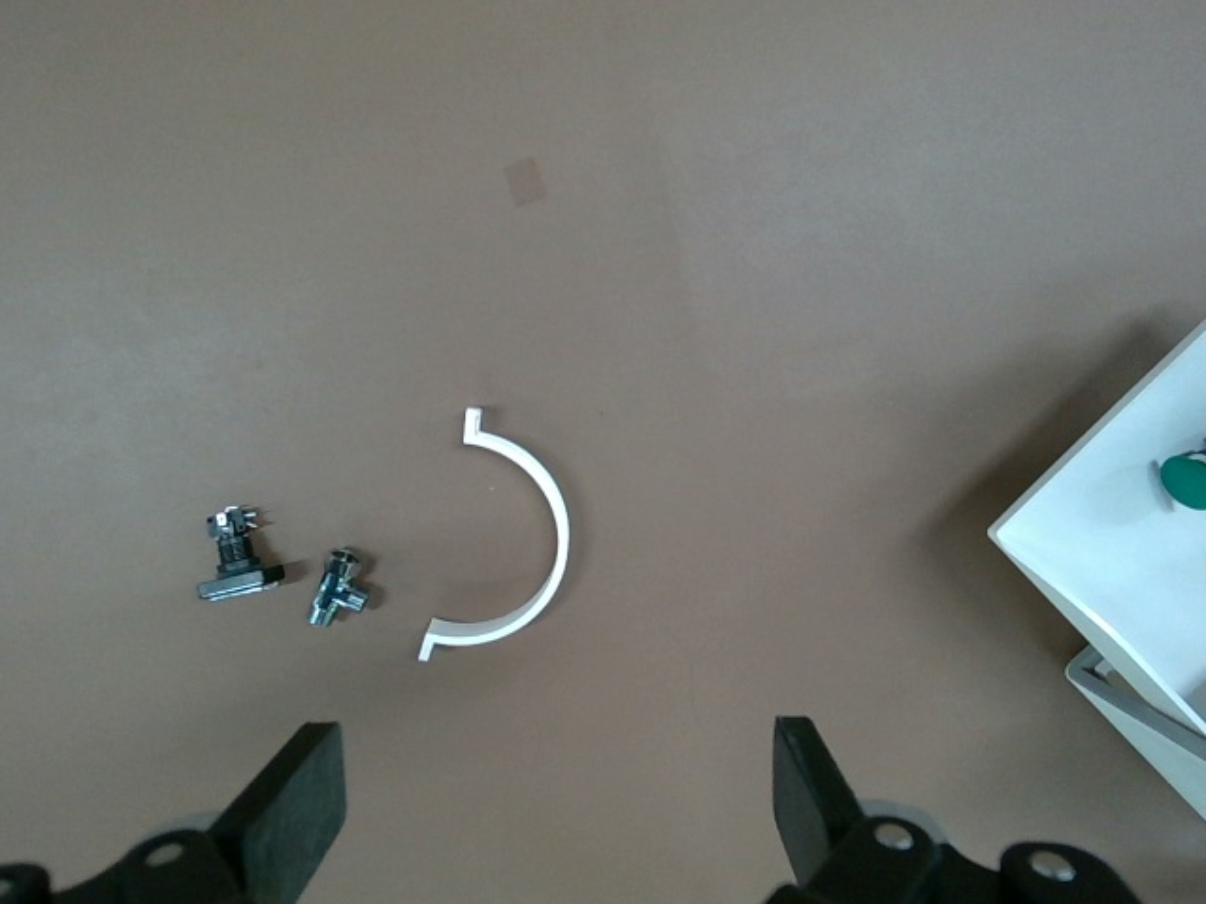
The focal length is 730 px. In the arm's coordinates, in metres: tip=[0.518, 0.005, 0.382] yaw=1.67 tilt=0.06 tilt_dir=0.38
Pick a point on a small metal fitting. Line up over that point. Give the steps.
Small metal fitting: at (336, 594)
Going straight down, the gripper lands at: (586, 466)
Error right in the picture ≈ -0.191 m
Error up in the picture ≈ -0.091 m
Picture right, in the arm's axes = (cos(yaw), sin(yaw)) = (cos(1.67), sin(1.67)) = (-0.099, 0.995)
Picture up, in the arm's axes = (-sin(yaw), cos(yaw)) = (-0.995, -0.099)
Move = error right · picture right + error up · picture up = -0.191 · (-0.099, 0.995) + (-0.091) · (-0.995, -0.099) = (0.109, -0.181) m
Goal = tip + move = (0.518, 0.005) + (0.109, -0.181) = (0.627, -0.176) m
Length of the move = √(0.109² + (-0.181)²) = 0.211 m
Lined up before moving (within 0.02 m)? 0.211 ≥ 0.02, so no
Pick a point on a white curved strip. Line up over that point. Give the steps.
White curved strip: at (441, 631)
Going straight down, the gripper lands at: (586, 466)
Error right in the picture ≈ -0.114 m
Error up in the picture ≈ -0.122 m
Picture right, in the arm's axes = (cos(yaw), sin(yaw)) = (cos(1.67), sin(1.67)) = (-0.099, 0.995)
Picture up, in the arm's axes = (-sin(yaw), cos(yaw)) = (-0.995, -0.099)
Move = error right · picture right + error up · picture up = -0.114 · (-0.099, 0.995) + (-0.122) · (-0.995, -0.099) = (0.133, -0.101) m
Goal = tip + move = (0.518, 0.005) + (0.133, -0.101) = (0.651, -0.096) m
Length of the move = √(0.133² + (-0.101)²) = 0.167 m
Lined up before moving (within 0.02 m)? 0.167 ≥ 0.02, so no
